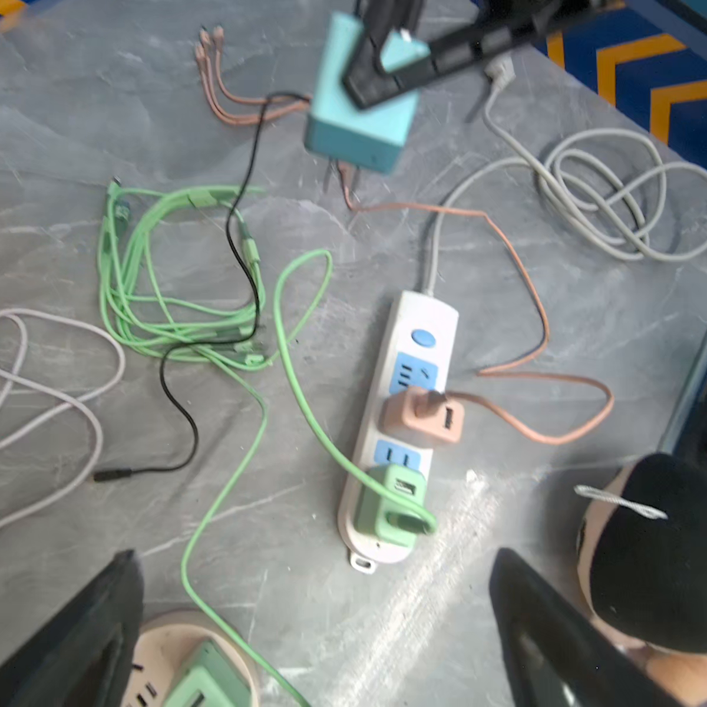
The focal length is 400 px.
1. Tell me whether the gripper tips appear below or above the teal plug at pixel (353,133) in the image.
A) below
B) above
A)
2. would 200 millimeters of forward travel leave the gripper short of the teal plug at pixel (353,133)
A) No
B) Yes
A)
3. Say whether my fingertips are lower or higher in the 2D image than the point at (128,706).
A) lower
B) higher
B)
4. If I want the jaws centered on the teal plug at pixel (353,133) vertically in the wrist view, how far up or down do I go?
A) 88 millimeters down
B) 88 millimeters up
B)
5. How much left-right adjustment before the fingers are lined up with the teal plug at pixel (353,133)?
16 millimeters right
